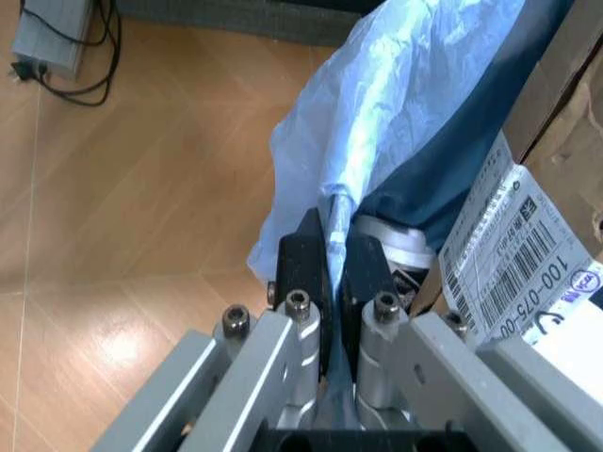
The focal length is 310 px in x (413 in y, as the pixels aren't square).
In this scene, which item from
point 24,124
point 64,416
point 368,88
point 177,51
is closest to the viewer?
point 368,88

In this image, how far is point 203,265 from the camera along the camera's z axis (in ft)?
2.708

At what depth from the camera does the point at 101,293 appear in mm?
749

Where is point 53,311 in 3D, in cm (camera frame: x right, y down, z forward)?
(-58.5, 14.7, 71.6)

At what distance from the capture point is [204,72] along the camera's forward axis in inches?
37.02

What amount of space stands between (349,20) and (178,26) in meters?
0.549

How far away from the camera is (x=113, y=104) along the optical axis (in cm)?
84.8

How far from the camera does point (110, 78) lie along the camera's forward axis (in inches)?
33.80

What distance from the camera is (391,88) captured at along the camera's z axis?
0.340 feet

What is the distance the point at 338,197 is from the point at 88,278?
2.794 feet

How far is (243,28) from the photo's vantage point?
987mm

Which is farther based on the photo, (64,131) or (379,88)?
(64,131)

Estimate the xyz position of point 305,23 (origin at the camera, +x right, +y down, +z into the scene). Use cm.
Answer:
(2.4, -51.3, 100.4)

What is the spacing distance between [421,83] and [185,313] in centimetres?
78.0

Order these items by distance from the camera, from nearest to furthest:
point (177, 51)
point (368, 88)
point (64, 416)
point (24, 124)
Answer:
point (368, 88), point (64, 416), point (24, 124), point (177, 51)

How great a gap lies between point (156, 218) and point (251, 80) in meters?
0.440

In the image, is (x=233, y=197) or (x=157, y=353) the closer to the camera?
(x=157, y=353)

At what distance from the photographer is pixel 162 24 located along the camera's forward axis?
933mm

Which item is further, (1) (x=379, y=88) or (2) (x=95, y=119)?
(2) (x=95, y=119)

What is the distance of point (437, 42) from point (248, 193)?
0.814 meters

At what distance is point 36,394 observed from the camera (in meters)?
0.678

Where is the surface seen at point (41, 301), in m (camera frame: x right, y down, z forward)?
(-0.610, 0.130, 0.714)

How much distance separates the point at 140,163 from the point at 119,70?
22.8 centimetres
